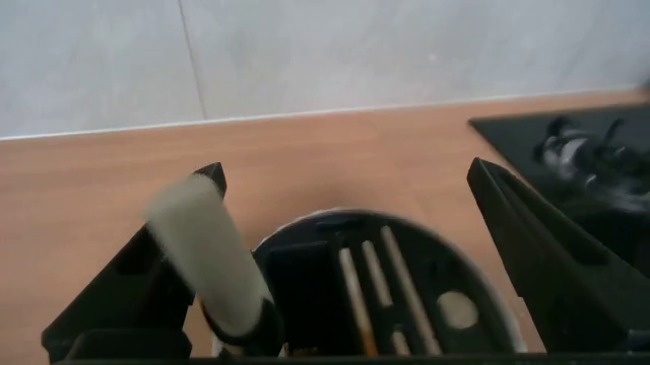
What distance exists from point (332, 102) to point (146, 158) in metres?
0.367

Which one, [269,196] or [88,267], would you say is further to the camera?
[269,196]

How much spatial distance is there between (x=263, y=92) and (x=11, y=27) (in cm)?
38.2

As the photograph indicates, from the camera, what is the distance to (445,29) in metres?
0.630

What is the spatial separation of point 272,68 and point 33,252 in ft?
1.474

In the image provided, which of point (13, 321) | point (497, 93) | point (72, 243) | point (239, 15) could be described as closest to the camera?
point (13, 321)

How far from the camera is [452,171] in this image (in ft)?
1.829

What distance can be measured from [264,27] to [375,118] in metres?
0.280

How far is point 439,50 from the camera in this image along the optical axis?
0.658 metres

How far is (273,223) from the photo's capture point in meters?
0.445

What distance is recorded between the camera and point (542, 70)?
29.98 inches

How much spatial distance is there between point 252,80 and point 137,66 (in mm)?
193

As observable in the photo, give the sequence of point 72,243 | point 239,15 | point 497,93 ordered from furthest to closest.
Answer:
point 497,93 > point 239,15 > point 72,243

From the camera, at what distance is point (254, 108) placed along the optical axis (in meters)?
0.656

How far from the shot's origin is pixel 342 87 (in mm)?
666

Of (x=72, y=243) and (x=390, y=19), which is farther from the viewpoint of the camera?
(x=390, y=19)

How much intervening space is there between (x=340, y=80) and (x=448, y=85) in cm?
25.6

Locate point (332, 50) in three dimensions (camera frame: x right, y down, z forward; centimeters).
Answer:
(1.7, -25.4, 60.7)

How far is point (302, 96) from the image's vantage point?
2.160ft

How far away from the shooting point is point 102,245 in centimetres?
39.8

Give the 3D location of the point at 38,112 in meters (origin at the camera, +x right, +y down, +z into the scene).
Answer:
(-0.501, -0.132, 0.566)

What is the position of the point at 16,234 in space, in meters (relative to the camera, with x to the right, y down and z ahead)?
(-0.378, 0.059, 0.397)
